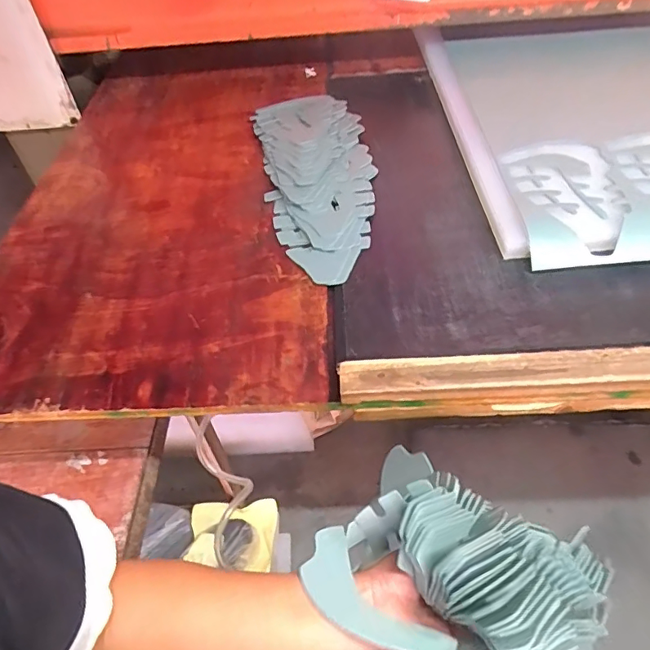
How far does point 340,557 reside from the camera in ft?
1.277

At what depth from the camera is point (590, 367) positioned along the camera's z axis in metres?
0.430

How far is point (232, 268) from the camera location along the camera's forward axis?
576mm

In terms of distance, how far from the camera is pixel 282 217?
2.029 feet

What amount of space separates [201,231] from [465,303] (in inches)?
13.07

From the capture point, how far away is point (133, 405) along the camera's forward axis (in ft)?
1.558

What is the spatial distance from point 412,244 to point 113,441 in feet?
1.590

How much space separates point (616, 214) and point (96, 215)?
0.624 m

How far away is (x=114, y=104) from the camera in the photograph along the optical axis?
87.2cm

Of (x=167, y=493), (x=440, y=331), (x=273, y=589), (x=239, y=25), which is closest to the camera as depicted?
(x=273, y=589)

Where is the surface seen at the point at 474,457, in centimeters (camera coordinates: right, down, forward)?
(38.8, 34.5, 130.9)

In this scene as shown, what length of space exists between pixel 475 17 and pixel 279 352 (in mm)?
625

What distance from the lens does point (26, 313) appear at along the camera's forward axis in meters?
0.562

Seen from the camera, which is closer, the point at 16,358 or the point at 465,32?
the point at 16,358

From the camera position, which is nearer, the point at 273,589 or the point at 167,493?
the point at 273,589

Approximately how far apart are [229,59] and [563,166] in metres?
0.555

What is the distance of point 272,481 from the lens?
1.364 metres

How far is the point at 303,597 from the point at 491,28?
2.702 feet

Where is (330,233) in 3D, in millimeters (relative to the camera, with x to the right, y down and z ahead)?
(6, -106, 585)

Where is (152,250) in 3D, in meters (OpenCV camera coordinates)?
(-0.207, -0.089, 0.602)

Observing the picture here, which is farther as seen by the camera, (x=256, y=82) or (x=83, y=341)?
(x=256, y=82)

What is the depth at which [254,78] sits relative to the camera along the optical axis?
31.06 inches

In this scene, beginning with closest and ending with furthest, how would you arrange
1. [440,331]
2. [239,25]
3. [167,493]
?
[440,331], [239,25], [167,493]
